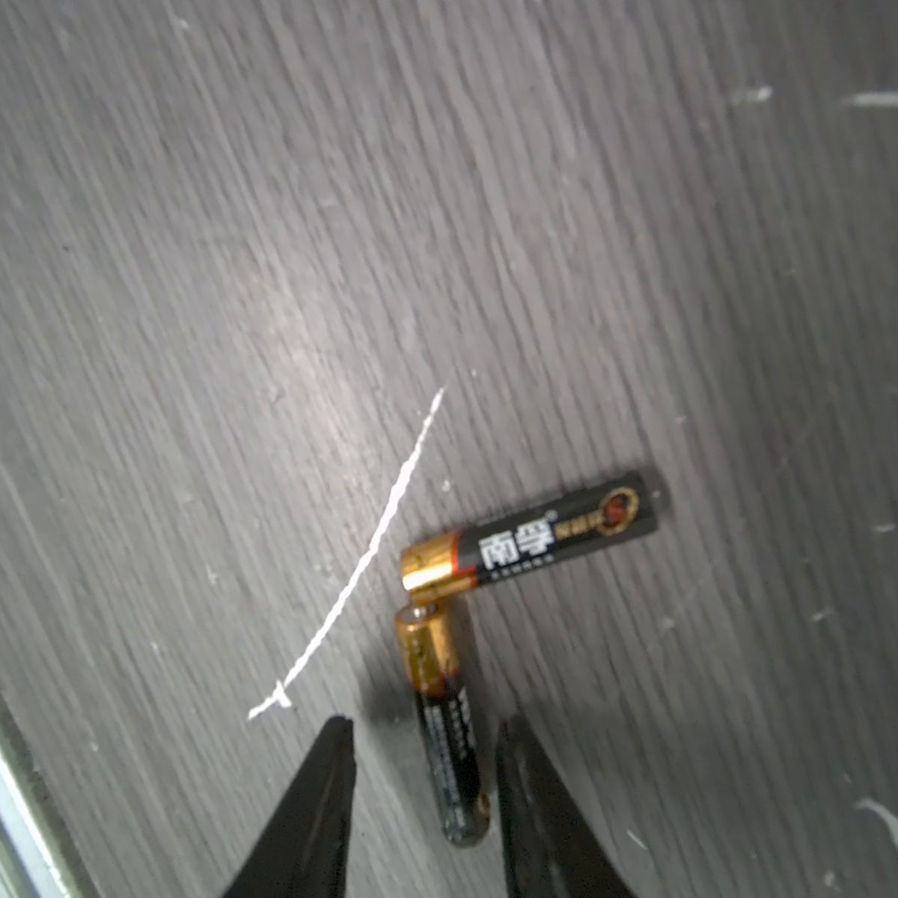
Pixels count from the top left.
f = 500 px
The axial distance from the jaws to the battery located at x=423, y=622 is 0.006 meters.
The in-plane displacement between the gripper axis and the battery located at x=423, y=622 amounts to 0.000 meters to the right and 0.022 meters up.
